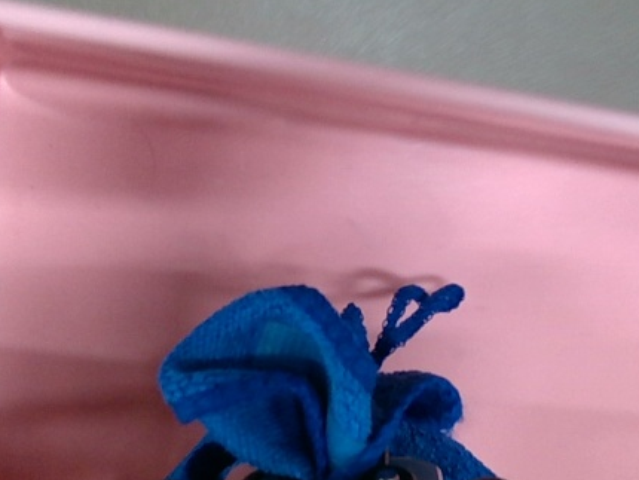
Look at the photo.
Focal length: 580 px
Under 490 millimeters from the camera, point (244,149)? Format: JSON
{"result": true}
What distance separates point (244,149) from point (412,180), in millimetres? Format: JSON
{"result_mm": 58}
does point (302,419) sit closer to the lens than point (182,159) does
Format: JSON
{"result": true}
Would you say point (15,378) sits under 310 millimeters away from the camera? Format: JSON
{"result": true}
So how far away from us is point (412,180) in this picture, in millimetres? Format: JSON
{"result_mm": 198}
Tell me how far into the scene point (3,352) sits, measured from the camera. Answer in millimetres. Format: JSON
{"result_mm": 215}
